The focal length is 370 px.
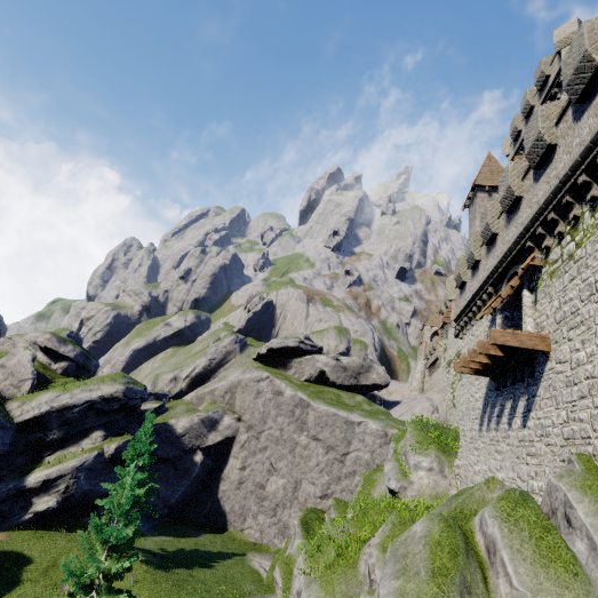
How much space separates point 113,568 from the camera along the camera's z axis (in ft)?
58.6

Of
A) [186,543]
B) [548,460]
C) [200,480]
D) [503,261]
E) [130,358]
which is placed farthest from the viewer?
[130,358]

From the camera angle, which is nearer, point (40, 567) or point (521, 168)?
point (521, 168)

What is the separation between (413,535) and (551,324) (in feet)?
28.8

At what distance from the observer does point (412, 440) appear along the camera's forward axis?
27541 millimetres

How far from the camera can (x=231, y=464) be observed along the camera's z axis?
45.8 meters

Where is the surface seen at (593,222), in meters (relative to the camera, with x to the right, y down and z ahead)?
(8.52, -2.26, 10.98)

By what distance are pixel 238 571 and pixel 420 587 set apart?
3323 cm

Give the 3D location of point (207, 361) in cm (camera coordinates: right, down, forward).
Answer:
(-1483, 993, 5867)

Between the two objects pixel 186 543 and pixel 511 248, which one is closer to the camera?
pixel 511 248

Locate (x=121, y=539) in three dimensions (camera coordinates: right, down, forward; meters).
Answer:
(-8.70, 11.65, 18.23)

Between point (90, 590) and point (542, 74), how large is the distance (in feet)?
136

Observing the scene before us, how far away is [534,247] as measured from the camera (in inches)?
578

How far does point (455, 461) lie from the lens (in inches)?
931

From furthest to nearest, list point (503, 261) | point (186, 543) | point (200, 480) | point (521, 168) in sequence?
1. point (200, 480)
2. point (186, 543)
3. point (503, 261)
4. point (521, 168)

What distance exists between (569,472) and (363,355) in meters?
58.0

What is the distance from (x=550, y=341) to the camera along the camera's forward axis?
13.0 meters

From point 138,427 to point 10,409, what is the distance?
38.5ft

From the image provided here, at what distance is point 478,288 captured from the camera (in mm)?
20825

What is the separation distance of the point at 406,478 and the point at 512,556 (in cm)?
1975

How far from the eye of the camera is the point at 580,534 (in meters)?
8.43

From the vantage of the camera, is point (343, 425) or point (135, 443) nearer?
point (135, 443)

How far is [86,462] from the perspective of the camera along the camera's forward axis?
32.7 meters
